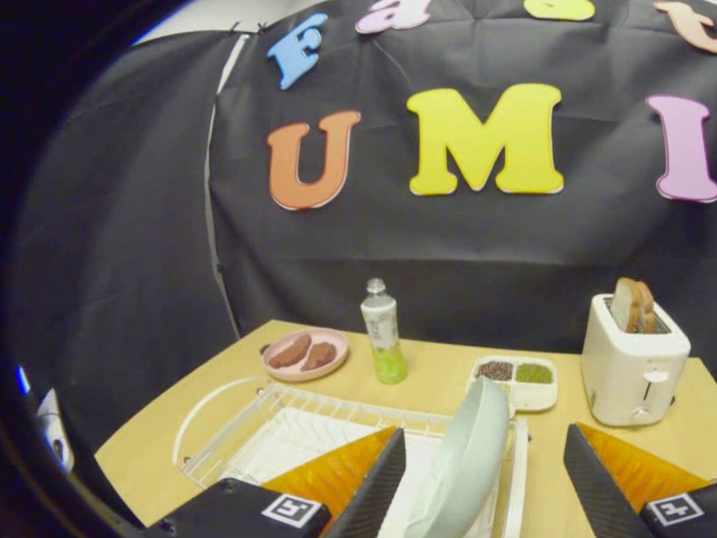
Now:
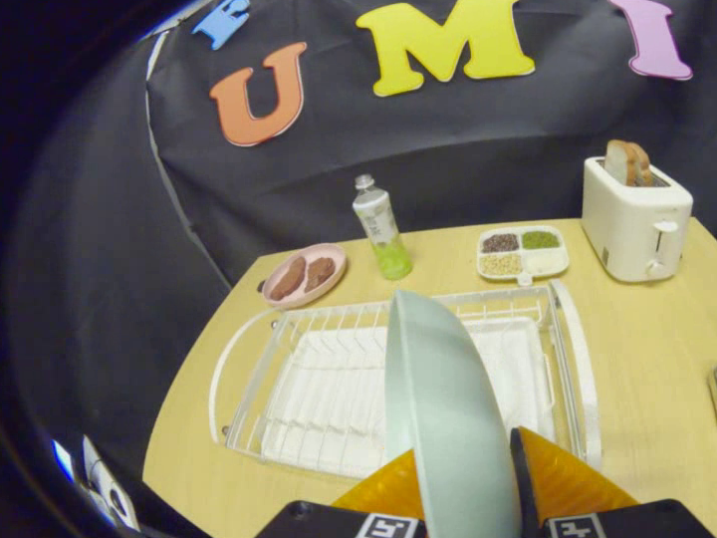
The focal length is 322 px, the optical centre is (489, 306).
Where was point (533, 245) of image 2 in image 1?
[526, 378]
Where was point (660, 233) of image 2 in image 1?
[649, 383]
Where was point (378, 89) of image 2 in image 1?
[414, 186]
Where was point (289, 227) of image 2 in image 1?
[306, 301]
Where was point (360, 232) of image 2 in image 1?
[365, 331]
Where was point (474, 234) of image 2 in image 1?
[473, 356]
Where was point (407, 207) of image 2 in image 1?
[418, 315]
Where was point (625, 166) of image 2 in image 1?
[629, 309]
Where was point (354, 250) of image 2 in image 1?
[357, 344]
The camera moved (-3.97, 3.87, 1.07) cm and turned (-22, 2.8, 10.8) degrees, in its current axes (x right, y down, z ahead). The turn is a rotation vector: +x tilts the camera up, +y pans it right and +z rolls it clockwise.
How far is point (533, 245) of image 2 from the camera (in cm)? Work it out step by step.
Match in image 1: (526, 378)
Lens distortion: too large to triangulate
Depth: about 61.2 cm
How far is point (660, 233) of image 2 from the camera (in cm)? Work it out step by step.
Match in image 1: (649, 383)
Lens distortion: too large to triangulate
Depth: about 41.7 cm
